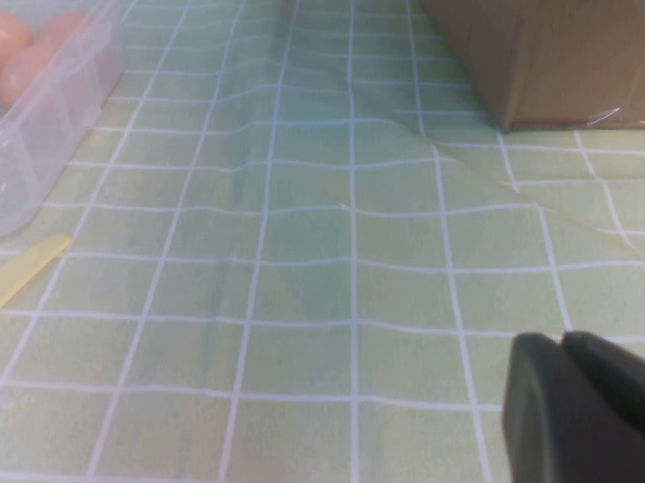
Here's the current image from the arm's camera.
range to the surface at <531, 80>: 39.3cm.
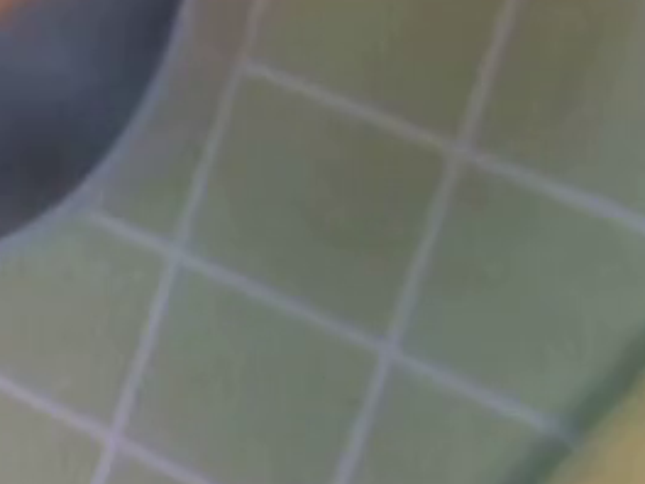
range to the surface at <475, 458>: 27.3cm.
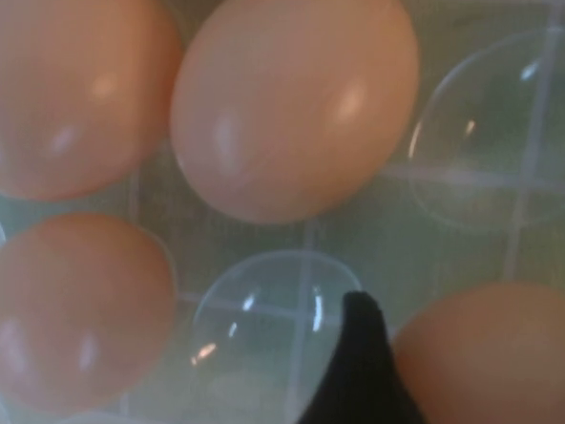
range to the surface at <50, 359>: 13.1cm.
